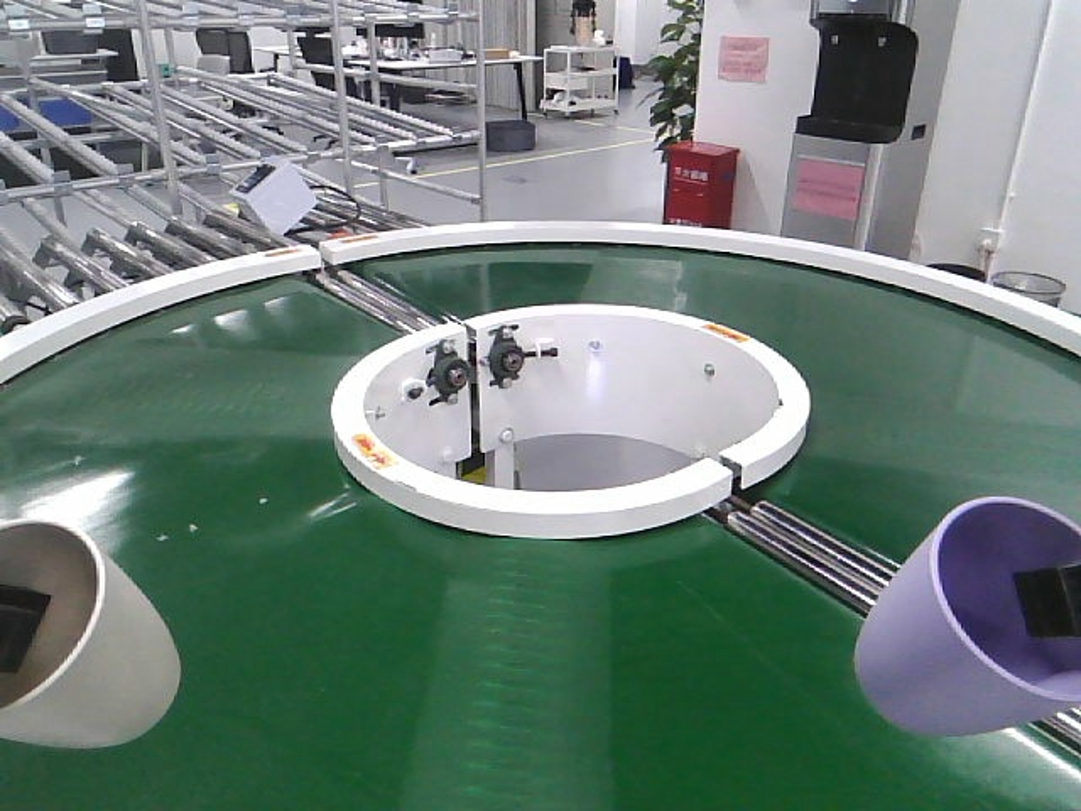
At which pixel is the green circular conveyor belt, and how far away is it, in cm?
(345, 644), 74.0 cm
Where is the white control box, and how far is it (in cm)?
(282, 193), 208.0 cm
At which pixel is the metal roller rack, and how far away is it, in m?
(157, 112), 2.217 m
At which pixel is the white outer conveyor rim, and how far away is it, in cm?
(112, 325), 138.9 cm
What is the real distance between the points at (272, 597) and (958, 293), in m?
1.28
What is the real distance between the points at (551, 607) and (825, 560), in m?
0.31
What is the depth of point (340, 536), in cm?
87.6
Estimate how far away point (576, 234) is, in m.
1.85
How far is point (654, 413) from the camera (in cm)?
141.0
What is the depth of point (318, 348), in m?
1.33
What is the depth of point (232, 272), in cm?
159.4
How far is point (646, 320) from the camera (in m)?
1.36
